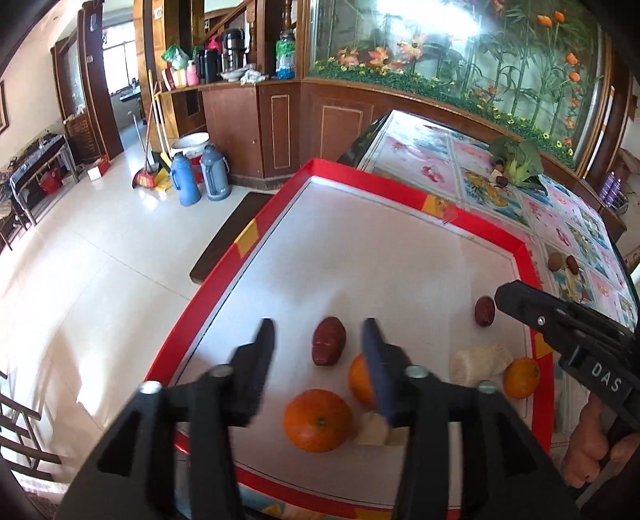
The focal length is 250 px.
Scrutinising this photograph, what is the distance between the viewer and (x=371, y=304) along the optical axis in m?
0.164

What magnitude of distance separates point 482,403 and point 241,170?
160.5 cm

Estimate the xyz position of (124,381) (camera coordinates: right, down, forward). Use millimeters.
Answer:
(-802, 491, 697)

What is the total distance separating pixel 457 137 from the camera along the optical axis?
1.534ft

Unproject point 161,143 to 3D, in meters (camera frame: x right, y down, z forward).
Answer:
(-1.184, -0.916, 1.426)

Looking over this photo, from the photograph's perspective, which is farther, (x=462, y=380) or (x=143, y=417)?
(x=462, y=380)

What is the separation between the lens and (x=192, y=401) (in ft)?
0.197

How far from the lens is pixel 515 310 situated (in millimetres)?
124

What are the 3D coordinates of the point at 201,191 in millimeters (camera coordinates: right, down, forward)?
(-771, -479, 1465)

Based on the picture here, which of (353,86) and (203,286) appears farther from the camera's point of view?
(353,86)

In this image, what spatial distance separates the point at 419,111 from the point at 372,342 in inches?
49.61

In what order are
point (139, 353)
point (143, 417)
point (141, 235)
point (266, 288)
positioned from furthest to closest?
point (141, 235), point (139, 353), point (266, 288), point (143, 417)

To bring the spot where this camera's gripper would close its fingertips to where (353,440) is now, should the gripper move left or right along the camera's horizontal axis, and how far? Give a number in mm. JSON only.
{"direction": "right", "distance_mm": 18}

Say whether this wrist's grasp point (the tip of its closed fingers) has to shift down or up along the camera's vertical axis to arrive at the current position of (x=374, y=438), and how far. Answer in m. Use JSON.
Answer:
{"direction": "down", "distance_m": 0.047}

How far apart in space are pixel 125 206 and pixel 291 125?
1383 millimetres

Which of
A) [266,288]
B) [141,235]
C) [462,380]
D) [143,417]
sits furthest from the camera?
[141,235]

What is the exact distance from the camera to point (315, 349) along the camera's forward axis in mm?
130

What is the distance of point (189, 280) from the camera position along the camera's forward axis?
3.448 ft

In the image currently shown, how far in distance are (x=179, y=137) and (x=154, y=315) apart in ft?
4.299

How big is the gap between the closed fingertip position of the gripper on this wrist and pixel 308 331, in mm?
19

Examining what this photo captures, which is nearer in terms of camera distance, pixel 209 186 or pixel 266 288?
pixel 266 288

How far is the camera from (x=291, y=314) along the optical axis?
0.153 meters

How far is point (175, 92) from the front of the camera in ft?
3.585

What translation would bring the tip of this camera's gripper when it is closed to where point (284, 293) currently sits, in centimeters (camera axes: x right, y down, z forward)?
(-2.2, -1.5, 3.2)

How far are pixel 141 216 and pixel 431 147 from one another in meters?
1.709

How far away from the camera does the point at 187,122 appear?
143.2 centimetres

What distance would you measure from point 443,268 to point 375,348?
0.136 meters
